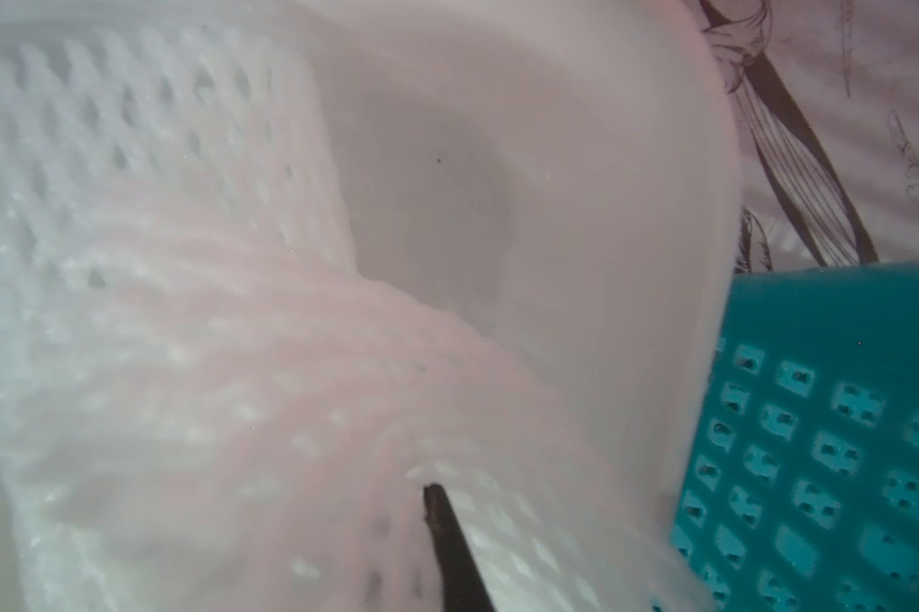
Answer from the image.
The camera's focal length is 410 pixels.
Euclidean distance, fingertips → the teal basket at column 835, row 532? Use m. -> 0.086 m
